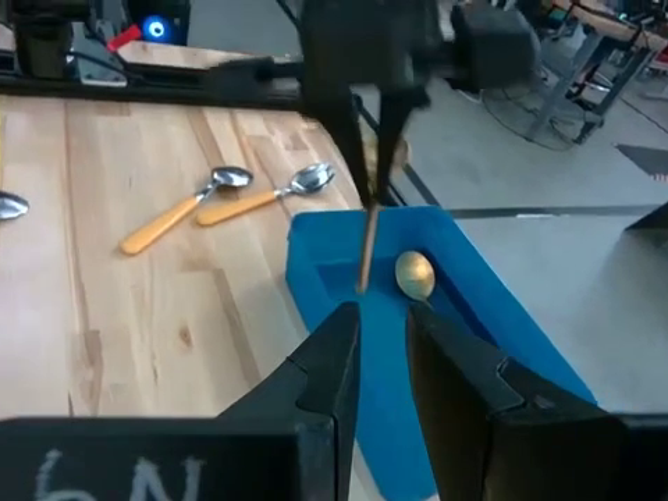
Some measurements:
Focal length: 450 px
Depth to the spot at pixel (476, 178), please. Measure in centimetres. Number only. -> 255
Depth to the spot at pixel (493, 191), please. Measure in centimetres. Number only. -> 250
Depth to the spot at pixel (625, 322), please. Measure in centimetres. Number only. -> 199
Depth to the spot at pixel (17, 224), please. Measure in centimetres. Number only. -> 40
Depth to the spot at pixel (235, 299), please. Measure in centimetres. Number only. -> 41
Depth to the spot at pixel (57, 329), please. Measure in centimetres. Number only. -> 35
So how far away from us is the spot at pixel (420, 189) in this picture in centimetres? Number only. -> 230
